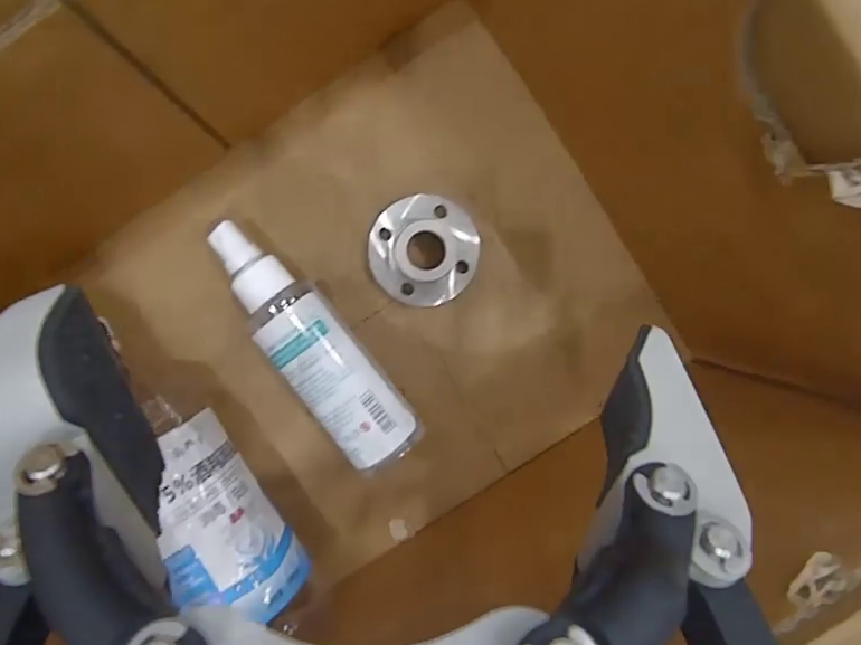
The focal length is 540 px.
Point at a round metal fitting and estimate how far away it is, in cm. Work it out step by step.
Position in the image: (424, 244)
Edge pixels: (424, 193), (424, 306)
Apparent size = 306 − 193 = 113 px
True size ≈ 5.5 cm
Depth = focal length × true size ÷ apparent size = 540 × 5.5 ÷ 113 = 26.3 cm
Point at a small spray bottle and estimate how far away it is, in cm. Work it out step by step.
Position in the image: (304, 338)
Edge pixels: (215, 227), (397, 456)
Apparent size = √((397 − 215)² + (456 − 227)²) = 293 px
True size ≈ 13.9 cm
Depth = focal length × true size ÷ apparent size = 540 × 13.9 ÷ 293 = 25.6 cm
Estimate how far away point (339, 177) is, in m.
0.278
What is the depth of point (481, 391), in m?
0.282
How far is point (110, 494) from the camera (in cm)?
8.4
